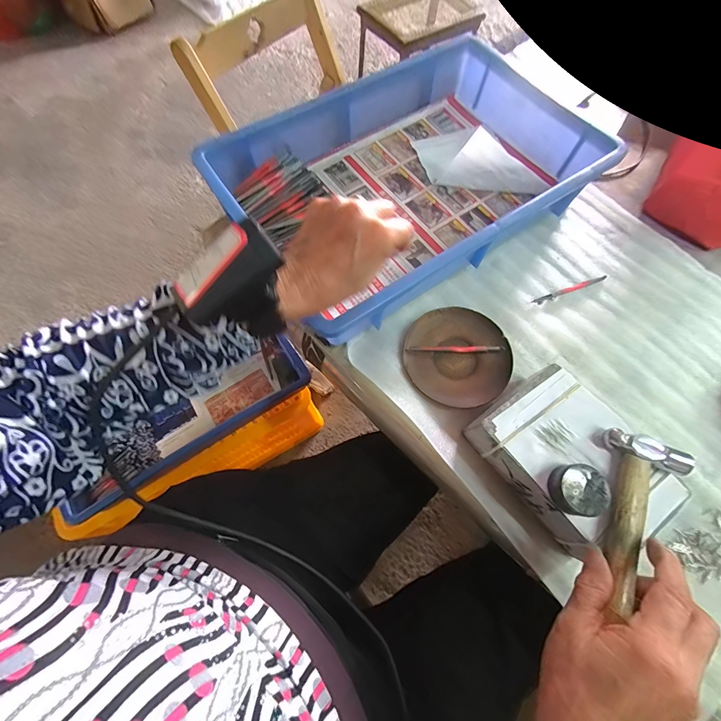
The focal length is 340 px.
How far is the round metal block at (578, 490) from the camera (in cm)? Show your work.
Edge pixels: (547, 490), (609, 490)
True size ~ 4.9 cm
Size in the image = 609 - 547 = 62 px
Depth = focal length * true size / size in the image = 340 * 4.9 / 62 = 26.9 cm
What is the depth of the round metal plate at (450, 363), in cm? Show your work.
Edge pixels: (401, 357), (512, 357)
True size ~ 12.2 cm
Size in the image = 512 - 401 = 111 px
Depth = focal length * true size / size in the image = 340 * 12.2 / 111 = 37.4 cm
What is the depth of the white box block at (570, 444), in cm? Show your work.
Edge pixels: (505, 393), (646, 539)
True size ~ 18.5 cm
Size in the image = sqrt((646 - 505)**2 + (539 - 393)**2) = 203 px
Depth = focal length * true size / size in the image = 340 * 18.5 / 203 = 31.0 cm
